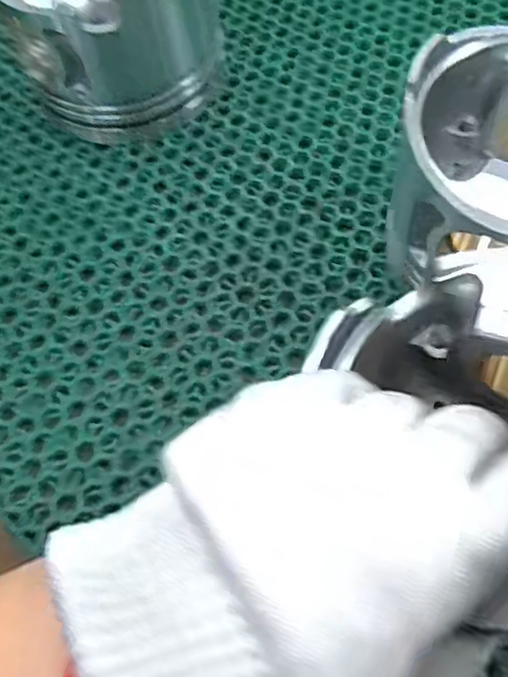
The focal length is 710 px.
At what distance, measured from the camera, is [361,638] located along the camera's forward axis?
169mm

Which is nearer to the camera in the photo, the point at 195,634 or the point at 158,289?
the point at 195,634

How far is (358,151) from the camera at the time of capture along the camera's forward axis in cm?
38.4

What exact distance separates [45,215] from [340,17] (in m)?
0.220

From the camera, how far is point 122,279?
359 mm

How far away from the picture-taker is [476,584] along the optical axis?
174mm

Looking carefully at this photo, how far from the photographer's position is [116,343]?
34.1 centimetres

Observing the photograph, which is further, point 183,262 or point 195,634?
point 183,262

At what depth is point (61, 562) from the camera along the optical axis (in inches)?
7.22

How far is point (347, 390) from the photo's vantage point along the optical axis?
20.3 centimetres

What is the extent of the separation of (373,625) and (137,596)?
0.057m

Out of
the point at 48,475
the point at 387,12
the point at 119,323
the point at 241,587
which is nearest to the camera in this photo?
the point at 241,587

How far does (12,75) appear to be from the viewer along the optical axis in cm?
43.2

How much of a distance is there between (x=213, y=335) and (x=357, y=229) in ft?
0.300

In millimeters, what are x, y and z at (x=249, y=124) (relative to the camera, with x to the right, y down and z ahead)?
(-3, -121, 400)

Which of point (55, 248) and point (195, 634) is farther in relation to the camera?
point (55, 248)

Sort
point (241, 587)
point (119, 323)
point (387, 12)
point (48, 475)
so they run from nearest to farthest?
point (241, 587)
point (48, 475)
point (119, 323)
point (387, 12)

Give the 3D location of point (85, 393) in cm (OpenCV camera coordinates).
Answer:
(-7.7, 2.5, 33.1)

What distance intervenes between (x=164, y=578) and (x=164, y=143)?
0.277m

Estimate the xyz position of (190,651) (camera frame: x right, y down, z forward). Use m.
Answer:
(-0.015, 0.072, 0.169)

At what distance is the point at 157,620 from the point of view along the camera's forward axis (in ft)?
0.570

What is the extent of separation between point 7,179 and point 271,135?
0.486 ft

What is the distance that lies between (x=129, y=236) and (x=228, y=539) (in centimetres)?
22.7
